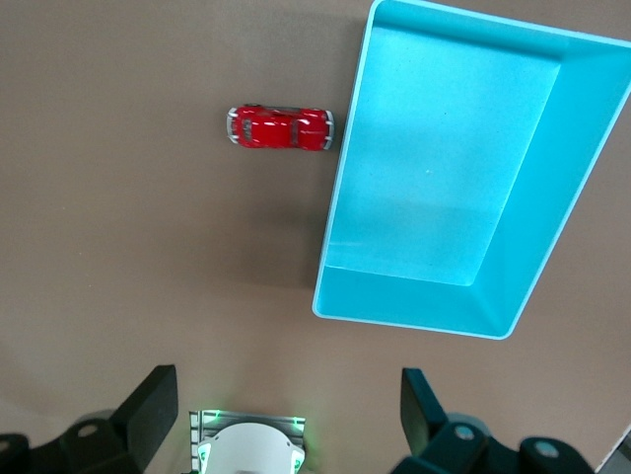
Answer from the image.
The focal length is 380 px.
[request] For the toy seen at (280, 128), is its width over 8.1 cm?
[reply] no
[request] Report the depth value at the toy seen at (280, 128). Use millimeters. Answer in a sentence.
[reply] The distance from the camera to the toy seen at (280, 128) is 407 mm.
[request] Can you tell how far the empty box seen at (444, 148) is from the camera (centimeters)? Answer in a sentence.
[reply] Relative to the camera, the empty box seen at (444, 148) sits at a depth of 45.4 cm.
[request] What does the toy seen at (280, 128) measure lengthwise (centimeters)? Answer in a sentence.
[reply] The true length of the toy seen at (280, 128), not its pixel size, is 12.0 cm.
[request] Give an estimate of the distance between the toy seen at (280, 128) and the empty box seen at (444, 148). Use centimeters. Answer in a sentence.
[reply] Taking depth into account, the toy seen at (280, 128) and the empty box seen at (444, 148) are 19.6 cm apart.
